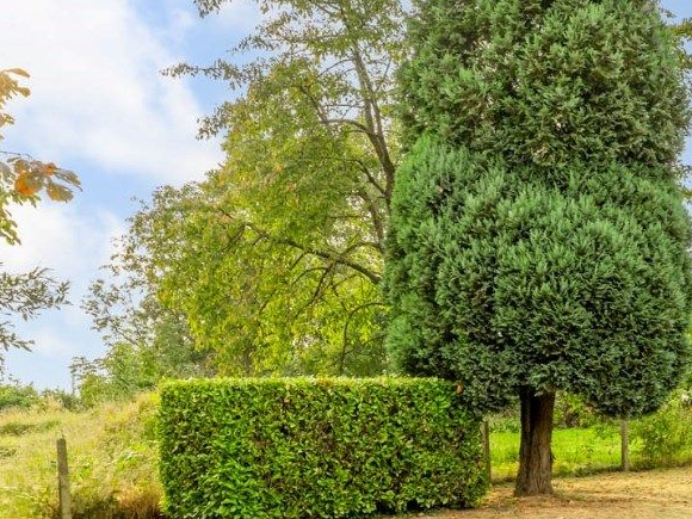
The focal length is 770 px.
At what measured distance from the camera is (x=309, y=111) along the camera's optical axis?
46.4ft

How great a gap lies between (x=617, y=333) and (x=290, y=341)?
261 inches

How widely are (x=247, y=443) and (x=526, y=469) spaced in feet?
13.9

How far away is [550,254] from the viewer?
9.84m

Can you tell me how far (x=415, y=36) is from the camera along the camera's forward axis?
39.1 ft

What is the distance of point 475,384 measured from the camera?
10101 millimetres

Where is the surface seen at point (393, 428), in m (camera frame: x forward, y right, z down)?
(9.89, 0.63, 2.16)

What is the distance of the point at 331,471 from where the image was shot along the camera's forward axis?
9555mm

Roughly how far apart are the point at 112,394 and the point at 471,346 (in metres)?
24.7

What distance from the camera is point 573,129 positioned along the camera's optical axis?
1046 cm

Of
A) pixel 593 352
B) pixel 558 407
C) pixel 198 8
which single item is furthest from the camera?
pixel 558 407

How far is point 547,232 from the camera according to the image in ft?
32.8

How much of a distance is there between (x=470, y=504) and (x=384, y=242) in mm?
4683

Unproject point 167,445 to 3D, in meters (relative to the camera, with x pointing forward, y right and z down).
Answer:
(9.56, -1.91, 2.19)

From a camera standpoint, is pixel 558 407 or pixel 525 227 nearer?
pixel 525 227

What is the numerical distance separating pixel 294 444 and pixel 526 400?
134 inches

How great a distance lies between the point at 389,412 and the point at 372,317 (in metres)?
5.21

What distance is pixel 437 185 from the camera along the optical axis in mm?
10748

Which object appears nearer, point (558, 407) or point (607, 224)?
point (607, 224)

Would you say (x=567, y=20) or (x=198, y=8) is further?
(x=198, y=8)

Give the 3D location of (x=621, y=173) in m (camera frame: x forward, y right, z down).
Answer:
(10.41, 3.79, -1.22)

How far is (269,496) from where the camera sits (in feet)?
30.4

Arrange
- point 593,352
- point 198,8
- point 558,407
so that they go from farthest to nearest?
point 558,407
point 198,8
point 593,352
